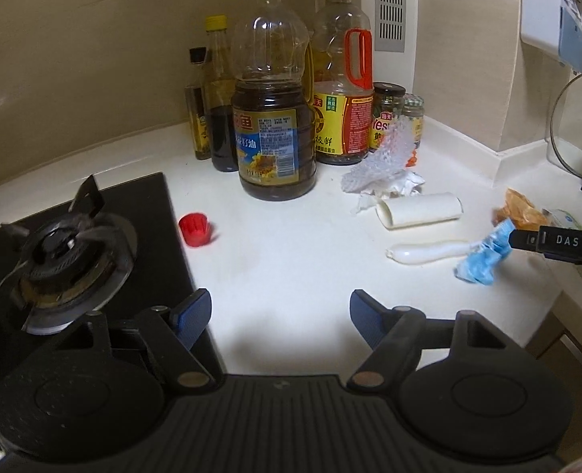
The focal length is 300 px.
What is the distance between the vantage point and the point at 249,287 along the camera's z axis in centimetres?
29.3

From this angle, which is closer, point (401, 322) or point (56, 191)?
point (401, 322)

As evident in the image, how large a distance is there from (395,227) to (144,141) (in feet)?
1.509

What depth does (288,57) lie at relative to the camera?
12.08 inches

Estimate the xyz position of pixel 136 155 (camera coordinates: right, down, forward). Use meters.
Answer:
(-0.290, -0.150, 0.494)

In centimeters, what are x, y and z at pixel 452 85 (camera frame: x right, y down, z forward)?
(30.5, -27.5, 44.4)

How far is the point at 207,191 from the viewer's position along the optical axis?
0.428 meters

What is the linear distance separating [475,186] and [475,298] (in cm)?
25.8

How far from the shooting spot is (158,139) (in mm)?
505

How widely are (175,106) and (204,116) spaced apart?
9.5cm

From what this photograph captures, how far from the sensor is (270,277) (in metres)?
0.304

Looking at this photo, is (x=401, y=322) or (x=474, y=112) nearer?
(x=401, y=322)

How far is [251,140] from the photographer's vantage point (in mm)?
351

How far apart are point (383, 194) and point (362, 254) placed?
10.3cm

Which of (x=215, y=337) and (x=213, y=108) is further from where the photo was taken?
(x=213, y=108)

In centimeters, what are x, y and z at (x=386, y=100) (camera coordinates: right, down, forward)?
(16.4, -22.8, 45.0)

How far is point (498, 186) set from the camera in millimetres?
436

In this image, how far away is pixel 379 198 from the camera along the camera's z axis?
392 millimetres

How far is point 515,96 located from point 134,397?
573mm

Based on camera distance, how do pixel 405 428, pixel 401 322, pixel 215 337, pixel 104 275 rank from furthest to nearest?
pixel 104 275 → pixel 215 337 → pixel 401 322 → pixel 405 428

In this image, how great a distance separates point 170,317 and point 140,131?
0.509m

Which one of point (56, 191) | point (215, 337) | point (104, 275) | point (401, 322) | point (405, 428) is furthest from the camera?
point (56, 191)

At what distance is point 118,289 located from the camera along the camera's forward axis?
0.894 ft
